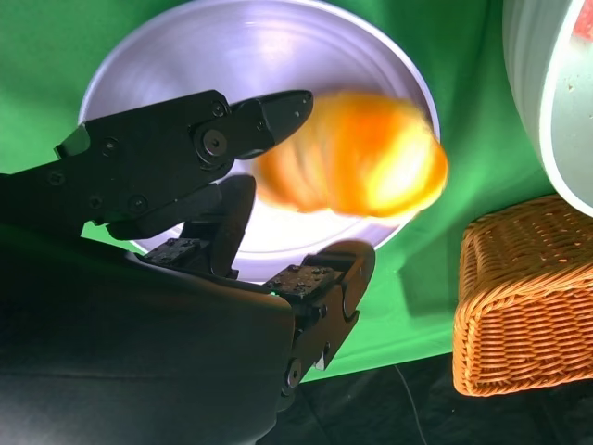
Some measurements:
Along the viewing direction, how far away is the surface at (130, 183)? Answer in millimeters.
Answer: Estimated at 72 mm.
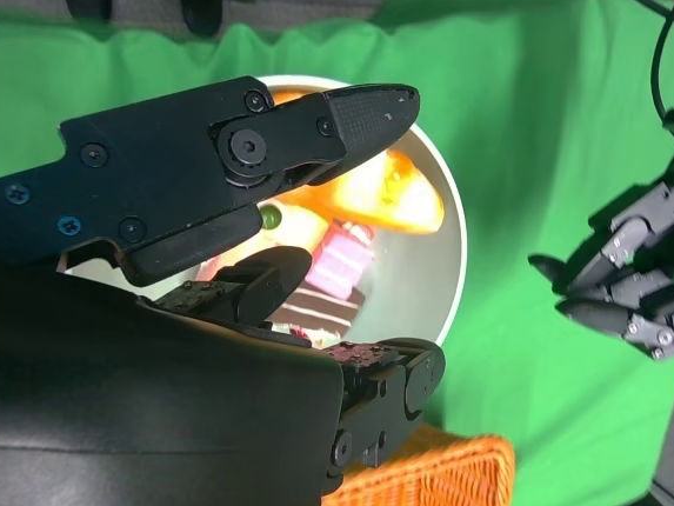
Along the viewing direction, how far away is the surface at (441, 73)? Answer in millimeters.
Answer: Estimated at 319 mm.
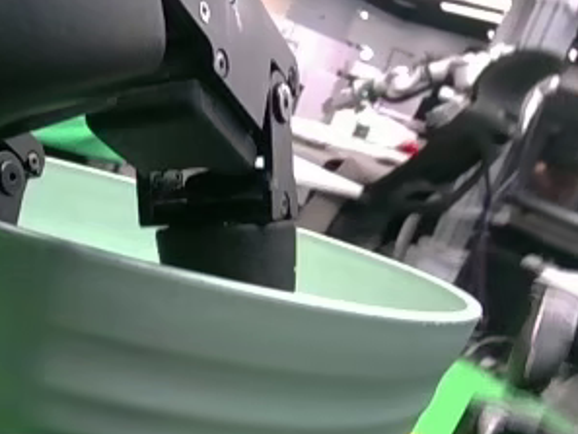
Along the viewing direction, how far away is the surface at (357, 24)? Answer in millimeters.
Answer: Estimated at 5540 mm.
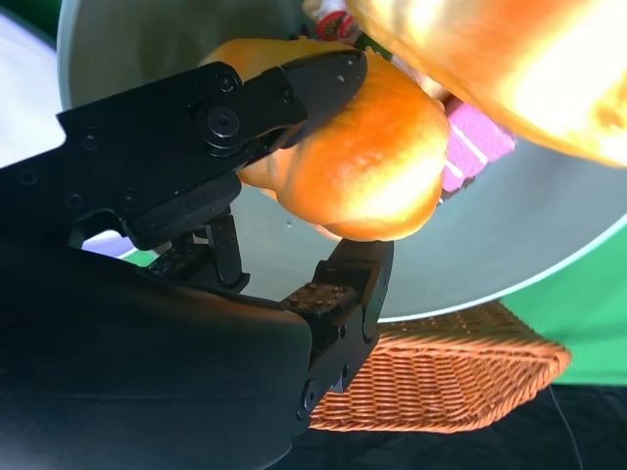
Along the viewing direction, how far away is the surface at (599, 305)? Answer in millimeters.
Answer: Estimated at 354 mm.
